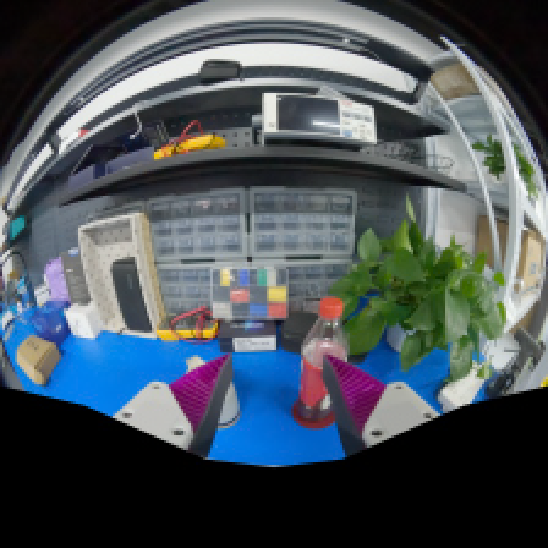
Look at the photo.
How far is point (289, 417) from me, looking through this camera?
312 mm
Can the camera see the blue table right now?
yes
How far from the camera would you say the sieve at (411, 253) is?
not in this picture
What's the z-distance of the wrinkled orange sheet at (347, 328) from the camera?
not in the image
